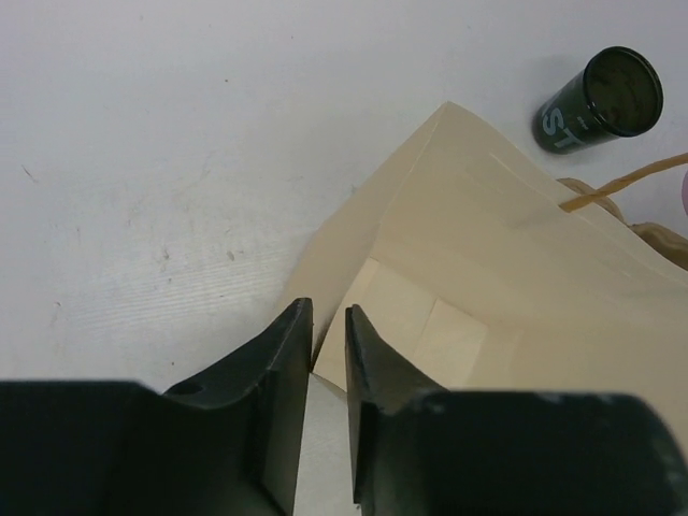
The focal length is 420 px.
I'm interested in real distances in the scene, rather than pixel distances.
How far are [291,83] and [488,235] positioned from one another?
28.8 cm

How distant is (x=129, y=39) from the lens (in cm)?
39.8

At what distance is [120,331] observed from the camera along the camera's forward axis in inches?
14.64

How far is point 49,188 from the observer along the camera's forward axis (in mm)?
369

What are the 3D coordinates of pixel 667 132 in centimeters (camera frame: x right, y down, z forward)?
(42.2, -16.9, 54.2)

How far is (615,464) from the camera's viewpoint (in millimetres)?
30

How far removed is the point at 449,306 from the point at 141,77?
37.3cm

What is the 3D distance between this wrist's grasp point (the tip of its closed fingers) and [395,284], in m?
0.274

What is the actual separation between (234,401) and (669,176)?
65.5 centimetres

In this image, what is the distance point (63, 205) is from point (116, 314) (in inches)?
4.21

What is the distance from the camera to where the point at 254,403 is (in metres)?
0.066

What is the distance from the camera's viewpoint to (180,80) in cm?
40.5

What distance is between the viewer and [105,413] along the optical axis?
3.2 cm

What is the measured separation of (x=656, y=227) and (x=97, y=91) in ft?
1.892

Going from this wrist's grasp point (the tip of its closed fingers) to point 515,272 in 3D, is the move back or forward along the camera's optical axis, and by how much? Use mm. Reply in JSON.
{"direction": "forward", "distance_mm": 121}

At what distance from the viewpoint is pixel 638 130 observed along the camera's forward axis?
410mm

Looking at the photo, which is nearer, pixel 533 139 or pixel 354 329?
pixel 354 329

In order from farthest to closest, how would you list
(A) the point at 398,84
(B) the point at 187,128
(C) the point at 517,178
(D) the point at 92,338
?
(A) the point at 398,84, (B) the point at 187,128, (D) the point at 92,338, (C) the point at 517,178

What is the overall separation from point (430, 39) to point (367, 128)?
5.39 inches

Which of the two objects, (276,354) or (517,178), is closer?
(276,354)

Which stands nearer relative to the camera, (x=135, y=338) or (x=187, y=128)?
(x=135, y=338)

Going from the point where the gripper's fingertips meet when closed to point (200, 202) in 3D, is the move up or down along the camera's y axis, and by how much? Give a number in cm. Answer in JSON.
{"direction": "up", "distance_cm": 7.4}

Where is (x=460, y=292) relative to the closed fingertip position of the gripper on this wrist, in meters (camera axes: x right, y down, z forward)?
(0.110, 0.009, 0.223)

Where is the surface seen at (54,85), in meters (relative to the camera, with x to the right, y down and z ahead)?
(-0.261, -0.161, 0.379)

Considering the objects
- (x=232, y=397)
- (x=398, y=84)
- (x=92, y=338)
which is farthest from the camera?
(x=398, y=84)

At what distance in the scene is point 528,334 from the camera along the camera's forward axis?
1.185 ft

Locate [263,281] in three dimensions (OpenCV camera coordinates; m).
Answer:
(-0.074, 0.018, 0.405)
